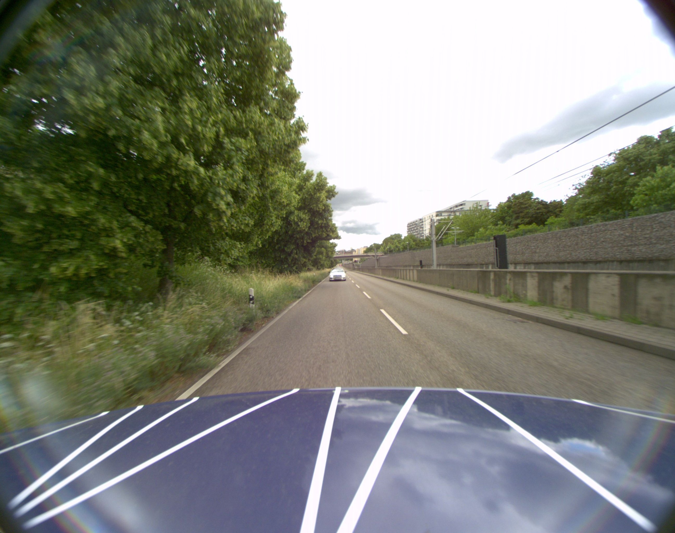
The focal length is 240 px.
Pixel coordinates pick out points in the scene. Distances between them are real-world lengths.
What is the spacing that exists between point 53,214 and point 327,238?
16132mm

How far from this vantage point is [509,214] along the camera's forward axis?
49.4m

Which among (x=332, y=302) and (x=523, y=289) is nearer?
(x=523, y=289)

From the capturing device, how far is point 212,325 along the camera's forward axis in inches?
177

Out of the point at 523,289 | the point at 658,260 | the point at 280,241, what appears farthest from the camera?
the point at 280,241

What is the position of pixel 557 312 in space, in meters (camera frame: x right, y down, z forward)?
(5.84, 1.15, 6.34)

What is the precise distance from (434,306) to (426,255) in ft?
114

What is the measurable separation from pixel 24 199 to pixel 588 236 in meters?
22.8

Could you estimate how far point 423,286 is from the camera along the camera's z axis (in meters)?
15.5

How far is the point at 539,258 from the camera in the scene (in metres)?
18.1

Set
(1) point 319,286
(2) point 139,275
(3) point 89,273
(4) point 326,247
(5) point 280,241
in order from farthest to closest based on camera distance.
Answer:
(4) point 326,247
(1) point 319,286
(5) point 280,241
(2) point 139,275
(3) point 89,273

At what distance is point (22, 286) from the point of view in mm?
3479

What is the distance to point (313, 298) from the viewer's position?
41.9 feet

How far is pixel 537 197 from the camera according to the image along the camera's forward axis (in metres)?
47.5

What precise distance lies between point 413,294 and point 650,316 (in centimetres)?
914

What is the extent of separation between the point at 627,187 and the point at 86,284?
3742 cm

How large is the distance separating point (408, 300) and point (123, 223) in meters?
10.2

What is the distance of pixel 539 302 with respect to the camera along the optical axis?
6943mm

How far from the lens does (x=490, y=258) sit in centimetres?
2410

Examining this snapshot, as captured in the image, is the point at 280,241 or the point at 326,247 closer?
the point at 280,241

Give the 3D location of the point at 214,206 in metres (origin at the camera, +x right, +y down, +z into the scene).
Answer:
(-2.27, -1.15, 4.35)

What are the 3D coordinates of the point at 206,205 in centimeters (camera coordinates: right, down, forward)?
(-237, -113, 423)

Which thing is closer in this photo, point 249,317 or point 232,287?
point 249,317
